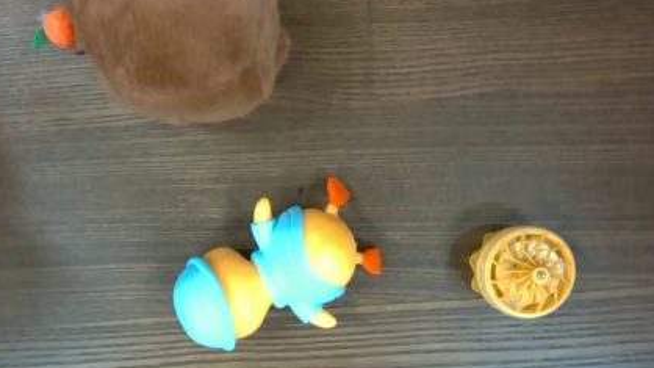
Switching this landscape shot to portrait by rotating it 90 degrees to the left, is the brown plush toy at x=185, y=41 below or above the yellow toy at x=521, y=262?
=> Below.
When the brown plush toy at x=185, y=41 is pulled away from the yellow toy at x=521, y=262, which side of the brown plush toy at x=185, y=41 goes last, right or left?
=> Right.
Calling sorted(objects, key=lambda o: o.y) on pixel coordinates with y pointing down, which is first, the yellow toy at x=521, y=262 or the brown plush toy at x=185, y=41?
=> The brown plush toy.
